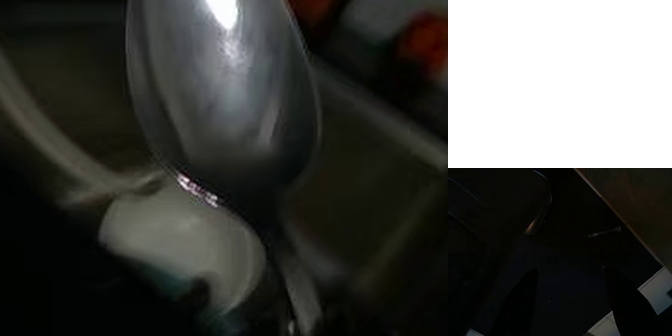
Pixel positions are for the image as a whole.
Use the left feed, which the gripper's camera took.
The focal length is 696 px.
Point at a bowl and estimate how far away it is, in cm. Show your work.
Position in the image: (183, 242)
Endpoints: (115, 200), (259, 281)
Size in the image = √((259 - 115)² + (281 - 200)²) = 165 px
Physical size ≈ 14.6 cm
Depth = focal length × physical size / size in the image = 696 × 14.6 / 165 = 61.6 cm
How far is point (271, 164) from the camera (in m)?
0.135
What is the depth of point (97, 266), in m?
0.290
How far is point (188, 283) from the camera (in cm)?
59.4
